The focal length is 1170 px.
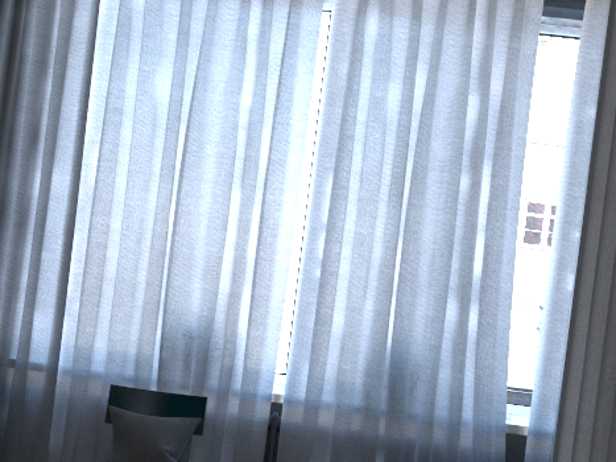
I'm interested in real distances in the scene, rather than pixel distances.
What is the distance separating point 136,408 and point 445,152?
165 cm

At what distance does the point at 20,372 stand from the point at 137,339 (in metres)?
0.51

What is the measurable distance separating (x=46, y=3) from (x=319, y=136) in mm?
1286

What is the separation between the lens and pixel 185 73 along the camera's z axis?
192 inches

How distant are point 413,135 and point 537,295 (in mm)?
978

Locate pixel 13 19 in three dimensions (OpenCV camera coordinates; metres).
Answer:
(-1.24, -0.89, 4.92)

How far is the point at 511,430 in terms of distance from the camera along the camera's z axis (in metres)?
4.88

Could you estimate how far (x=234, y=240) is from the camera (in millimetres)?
4861

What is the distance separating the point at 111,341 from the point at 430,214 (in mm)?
1423

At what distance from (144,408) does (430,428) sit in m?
1.17

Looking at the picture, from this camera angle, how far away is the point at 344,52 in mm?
4920

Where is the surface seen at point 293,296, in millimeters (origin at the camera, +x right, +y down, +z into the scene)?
(-67, 296, 5288)

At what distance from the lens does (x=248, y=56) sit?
491 centimetres

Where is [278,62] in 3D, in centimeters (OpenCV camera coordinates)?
(-12, -70, 494)

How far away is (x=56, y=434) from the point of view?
190 inches

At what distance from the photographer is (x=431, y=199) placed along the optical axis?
4886 mm

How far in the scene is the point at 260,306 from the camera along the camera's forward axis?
15.8 ft

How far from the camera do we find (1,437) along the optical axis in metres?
4.87
